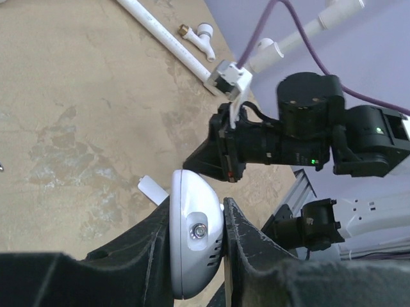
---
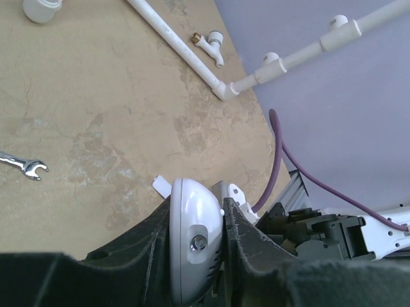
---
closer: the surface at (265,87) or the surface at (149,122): The surface at (149,122).
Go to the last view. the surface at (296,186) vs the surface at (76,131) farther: The surface at (296,186).
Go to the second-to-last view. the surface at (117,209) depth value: 14.2in.
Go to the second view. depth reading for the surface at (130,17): 21.1in.
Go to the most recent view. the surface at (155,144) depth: 19.2in.
